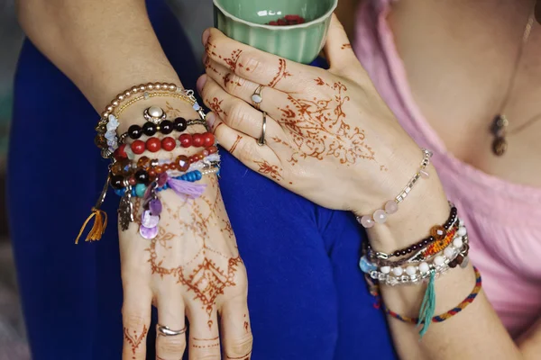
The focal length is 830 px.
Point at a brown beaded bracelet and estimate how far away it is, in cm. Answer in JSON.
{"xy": [419, 245], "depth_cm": 56.2}
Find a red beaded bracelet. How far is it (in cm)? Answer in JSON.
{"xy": [169, 143], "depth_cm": 49.2}
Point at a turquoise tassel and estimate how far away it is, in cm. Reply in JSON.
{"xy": [427, 306], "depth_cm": 56.9}
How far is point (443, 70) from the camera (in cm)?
65.5
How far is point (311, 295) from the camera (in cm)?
54.6
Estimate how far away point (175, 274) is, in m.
0.486
